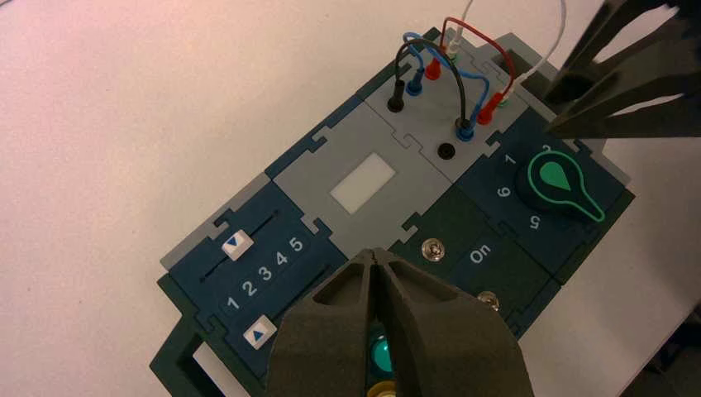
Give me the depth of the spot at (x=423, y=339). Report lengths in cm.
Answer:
I'd estimate 7.4 cm.
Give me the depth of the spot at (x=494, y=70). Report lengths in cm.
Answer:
I'd estimate 30.8 cm.
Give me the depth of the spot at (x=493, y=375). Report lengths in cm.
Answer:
I'd estimate 6.9 cm.
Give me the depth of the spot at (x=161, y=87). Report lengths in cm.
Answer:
I'd estimate 38.5 cm.
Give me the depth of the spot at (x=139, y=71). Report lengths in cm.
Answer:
I'd estimate 38.9 cm.
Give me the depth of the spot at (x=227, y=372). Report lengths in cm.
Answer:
I'd estimate 27.0 cm.
